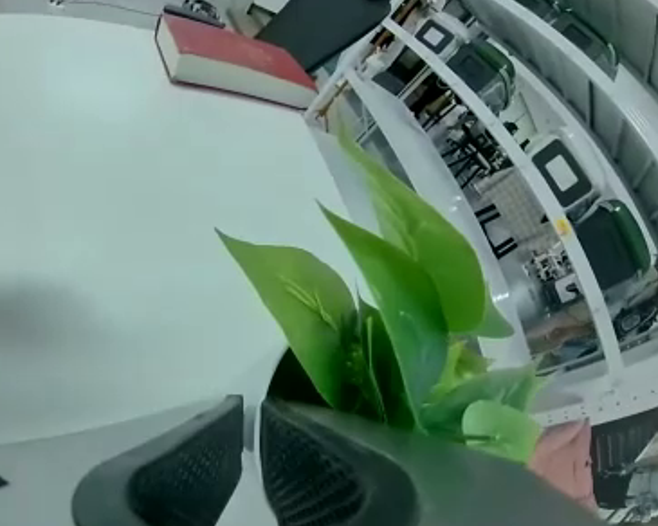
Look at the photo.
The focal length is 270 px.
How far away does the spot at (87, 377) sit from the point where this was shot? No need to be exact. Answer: From the look of it, the spot at (87, 377) is 13cm from the camera.
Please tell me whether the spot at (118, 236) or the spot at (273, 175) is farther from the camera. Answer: For the spot at (118, 236) versus the spot at (273, 175), the deeper object is the spot at (273, 175).
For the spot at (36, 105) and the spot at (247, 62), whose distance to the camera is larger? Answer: Seen from the camera, of the spot at (36, 105) and the spot at (247, 62) the further one is the spot at (247, 62).
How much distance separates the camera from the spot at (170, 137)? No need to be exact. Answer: The z-distance from the camera to the spot at (170, 137) is 26cm.
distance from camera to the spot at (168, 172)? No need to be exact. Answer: The depth of the spot at (168, 172) is 24cm.
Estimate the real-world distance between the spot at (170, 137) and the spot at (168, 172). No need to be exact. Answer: Taking depth into account, the spot at (170, 137) and the spot at (168, 172) are 6cm apart.
